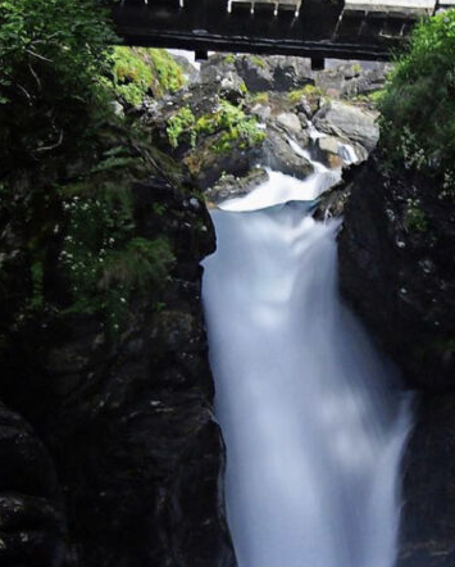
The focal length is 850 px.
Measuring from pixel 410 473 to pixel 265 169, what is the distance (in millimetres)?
10462

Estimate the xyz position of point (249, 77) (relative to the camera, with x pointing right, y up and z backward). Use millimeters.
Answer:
(610, 5809, -23575)

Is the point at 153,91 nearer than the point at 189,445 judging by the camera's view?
No

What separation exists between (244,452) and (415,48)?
5.05 meters

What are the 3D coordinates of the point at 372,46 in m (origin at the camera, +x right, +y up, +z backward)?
(2.06, 3.37, -11.76)

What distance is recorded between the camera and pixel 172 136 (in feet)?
61.5

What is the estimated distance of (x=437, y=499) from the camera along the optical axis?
29.9 ft

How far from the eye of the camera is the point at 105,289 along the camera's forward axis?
25.1 feet

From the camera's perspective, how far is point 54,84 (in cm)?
825

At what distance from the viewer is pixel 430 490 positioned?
9.23 m

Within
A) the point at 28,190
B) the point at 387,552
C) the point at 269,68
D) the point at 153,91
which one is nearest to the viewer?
the point at 28,190

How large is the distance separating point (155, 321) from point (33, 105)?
2390 millimetres

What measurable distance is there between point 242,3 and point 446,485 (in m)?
6.42

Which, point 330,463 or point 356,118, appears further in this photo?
point 356,118

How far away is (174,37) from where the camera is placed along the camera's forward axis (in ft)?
37.5

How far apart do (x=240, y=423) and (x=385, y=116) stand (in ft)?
13.2

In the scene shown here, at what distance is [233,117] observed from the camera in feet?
63.2

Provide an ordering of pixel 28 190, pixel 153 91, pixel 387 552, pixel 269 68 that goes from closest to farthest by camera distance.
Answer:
pixel 28 190 → pixel 387 552 → pixel 153 91 → pixel 269 68

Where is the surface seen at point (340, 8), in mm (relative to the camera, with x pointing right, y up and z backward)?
(1502, 3664, -10971)

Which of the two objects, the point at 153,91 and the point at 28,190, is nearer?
the point at 28,190

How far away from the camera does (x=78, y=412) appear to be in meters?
7.75

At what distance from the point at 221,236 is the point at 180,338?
15.0 feet

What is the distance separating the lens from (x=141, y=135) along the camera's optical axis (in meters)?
9.09
